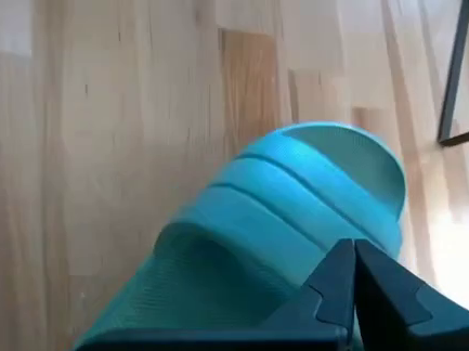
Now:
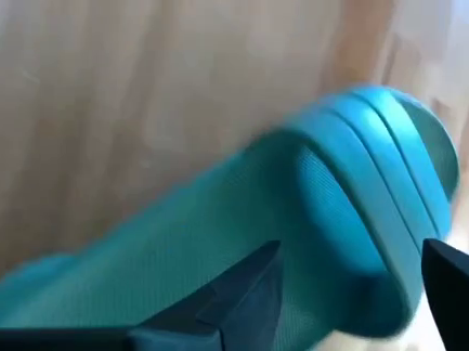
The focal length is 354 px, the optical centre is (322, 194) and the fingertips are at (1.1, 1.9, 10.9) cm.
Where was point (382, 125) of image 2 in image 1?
[282, 173]
